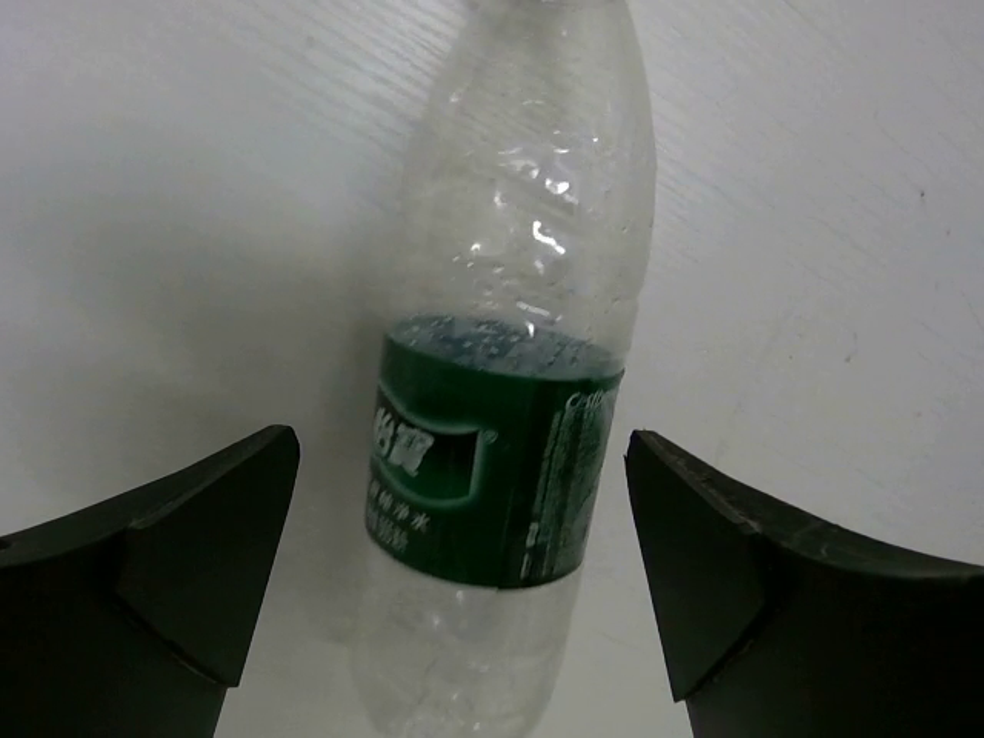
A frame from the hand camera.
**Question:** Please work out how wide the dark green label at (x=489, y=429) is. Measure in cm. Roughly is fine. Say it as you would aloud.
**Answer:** six centimetres

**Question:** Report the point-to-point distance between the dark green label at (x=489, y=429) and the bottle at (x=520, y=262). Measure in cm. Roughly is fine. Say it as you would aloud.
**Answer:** six centimetres

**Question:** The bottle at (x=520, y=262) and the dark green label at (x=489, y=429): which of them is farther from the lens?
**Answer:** the bottle

